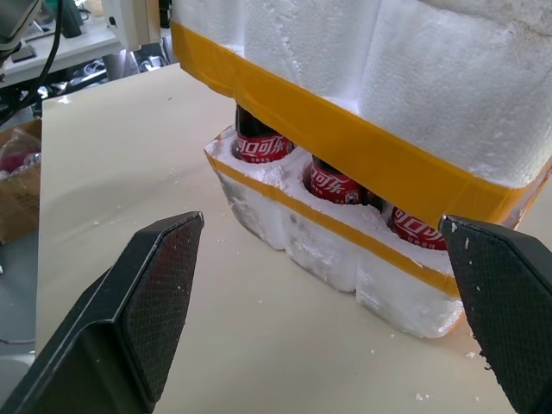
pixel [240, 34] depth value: 0.207 metres
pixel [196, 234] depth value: 0.098 metres
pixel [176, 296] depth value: 0.080 metres
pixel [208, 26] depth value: 0.222 metres
